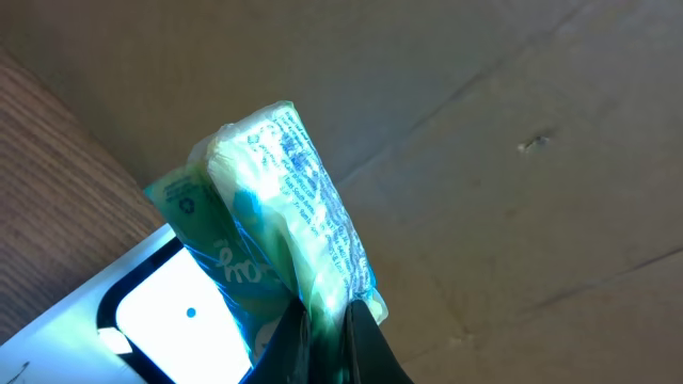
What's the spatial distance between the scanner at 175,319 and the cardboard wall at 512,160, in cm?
18.2 centimeters.
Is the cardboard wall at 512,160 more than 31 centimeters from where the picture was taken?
No.
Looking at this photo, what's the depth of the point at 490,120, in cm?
18.2 centimeters.
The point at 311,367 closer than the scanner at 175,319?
Yes.
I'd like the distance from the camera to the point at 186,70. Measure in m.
0.220 meters.
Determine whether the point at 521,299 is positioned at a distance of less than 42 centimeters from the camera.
Yes.
